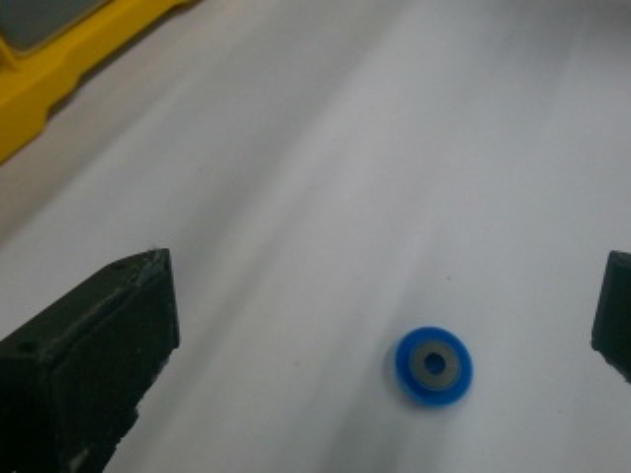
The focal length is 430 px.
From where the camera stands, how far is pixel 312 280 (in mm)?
181

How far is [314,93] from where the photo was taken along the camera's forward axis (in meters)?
0.24

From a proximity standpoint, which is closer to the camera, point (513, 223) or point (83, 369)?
point (83, 369)

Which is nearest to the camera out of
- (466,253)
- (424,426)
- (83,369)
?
(83,369)

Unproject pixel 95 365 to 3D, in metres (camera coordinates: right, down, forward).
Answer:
(-0.032, 0.019, 0.065)

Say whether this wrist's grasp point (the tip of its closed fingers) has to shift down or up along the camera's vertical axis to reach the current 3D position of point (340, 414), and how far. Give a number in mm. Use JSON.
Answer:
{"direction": "down", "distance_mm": 57}

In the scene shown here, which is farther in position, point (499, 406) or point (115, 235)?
point (115, 235)

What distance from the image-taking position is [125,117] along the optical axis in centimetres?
22.9

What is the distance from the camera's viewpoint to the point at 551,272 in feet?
0.60

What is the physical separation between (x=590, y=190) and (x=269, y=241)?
16.3 centimetres

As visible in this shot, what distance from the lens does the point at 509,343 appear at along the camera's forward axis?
0.17 meters

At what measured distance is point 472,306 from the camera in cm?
17.5

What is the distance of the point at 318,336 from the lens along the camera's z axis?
0.17 metres

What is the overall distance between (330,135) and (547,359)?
5.76 inches

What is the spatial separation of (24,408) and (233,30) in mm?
260

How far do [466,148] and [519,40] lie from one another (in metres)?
0.11

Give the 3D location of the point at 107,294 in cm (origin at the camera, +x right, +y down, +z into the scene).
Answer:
(-3.3, 0.9, 7.1)

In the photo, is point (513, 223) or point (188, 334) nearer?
point (188, 334)

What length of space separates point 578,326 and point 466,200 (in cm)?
7.4

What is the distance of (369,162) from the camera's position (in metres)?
0.22

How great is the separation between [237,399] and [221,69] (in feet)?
0.60

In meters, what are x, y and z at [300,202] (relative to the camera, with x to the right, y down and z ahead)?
(-0.007, -0.016, 0.203)

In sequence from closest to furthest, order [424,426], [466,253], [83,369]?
[83,369], [424,426], [466,253]

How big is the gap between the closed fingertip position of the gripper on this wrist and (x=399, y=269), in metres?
0.07

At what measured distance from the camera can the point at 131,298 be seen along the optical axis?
2.89 inches

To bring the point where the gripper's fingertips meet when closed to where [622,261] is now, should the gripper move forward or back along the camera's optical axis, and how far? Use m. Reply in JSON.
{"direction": "back", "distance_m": 0.033}

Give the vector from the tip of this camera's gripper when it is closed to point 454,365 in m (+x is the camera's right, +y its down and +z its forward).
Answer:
(0.033, 0.040, 0.042)
